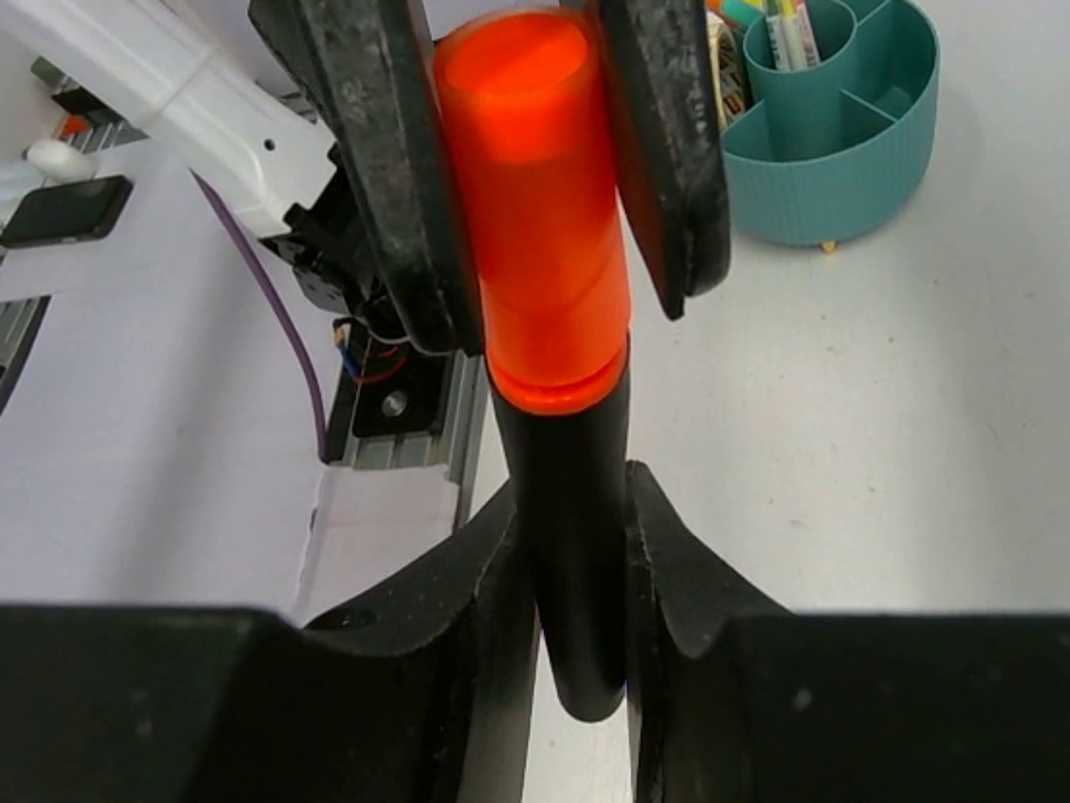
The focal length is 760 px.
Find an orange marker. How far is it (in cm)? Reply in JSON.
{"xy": [517, 76], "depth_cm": 6.3}
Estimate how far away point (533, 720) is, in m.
0.413
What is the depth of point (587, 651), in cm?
12.2
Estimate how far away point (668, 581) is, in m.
0.087
